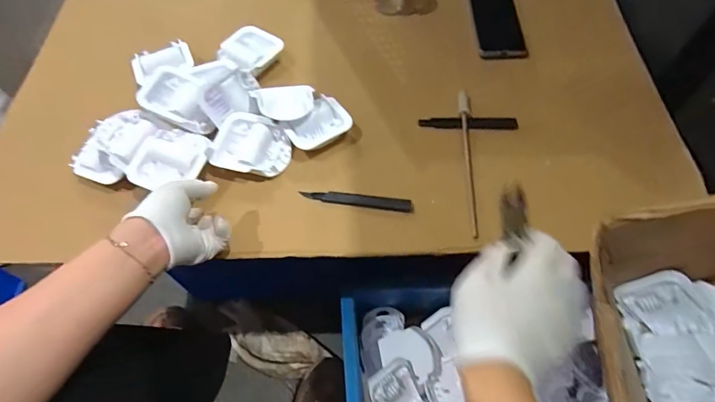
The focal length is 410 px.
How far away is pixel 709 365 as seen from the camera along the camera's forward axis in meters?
0.496

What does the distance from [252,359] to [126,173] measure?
45.7 centimetres

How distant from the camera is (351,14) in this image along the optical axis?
2.395 feet

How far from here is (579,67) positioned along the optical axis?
0.642 meters

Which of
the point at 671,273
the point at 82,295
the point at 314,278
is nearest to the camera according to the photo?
the point at 82,295

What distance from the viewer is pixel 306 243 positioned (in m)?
0.512

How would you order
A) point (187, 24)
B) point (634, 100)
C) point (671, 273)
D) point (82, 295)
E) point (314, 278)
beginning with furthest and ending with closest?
1. point (187, 24)
2. point (314, 278)
3. point (634, 100)
4. point (671, 273)
5. point (82, 295)

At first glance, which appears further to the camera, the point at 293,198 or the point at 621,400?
the point at 293,198

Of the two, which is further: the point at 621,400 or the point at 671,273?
the point at 671,273

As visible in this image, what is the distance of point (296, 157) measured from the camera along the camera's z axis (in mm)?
581

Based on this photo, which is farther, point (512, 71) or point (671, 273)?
point (512, 71)

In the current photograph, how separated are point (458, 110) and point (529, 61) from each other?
0.522ft

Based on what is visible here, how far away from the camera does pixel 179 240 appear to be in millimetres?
406

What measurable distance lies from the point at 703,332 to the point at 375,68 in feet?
1.905

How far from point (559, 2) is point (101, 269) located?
751 millimetres

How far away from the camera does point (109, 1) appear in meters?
1.126

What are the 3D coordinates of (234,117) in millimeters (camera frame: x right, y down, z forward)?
(-172, -118, 577)

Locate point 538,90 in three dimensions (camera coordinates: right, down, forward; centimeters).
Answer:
(27.3, -16.7, 62.0)

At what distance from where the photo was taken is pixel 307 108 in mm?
563

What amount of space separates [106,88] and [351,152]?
114.1cm

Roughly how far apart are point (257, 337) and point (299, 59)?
0.563 metres

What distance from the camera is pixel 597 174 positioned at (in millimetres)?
544

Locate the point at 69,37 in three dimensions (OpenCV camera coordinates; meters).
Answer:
(-0.837, -0.475, 1.192)
